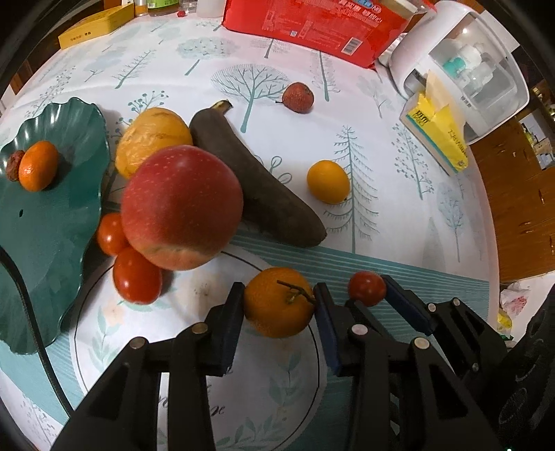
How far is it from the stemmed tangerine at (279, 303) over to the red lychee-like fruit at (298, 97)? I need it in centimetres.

18 centimeters.

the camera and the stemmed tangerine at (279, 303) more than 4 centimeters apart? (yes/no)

Yes.

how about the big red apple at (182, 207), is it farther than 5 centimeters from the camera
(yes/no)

Yes.

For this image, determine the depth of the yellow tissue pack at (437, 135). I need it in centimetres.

23 centimeters.

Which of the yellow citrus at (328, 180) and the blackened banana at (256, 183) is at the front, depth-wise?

The blackened banana.

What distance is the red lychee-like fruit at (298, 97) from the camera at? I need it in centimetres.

18 centimeters.

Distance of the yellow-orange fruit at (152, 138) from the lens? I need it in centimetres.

10 centimeters.

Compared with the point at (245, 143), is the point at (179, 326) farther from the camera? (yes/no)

No.

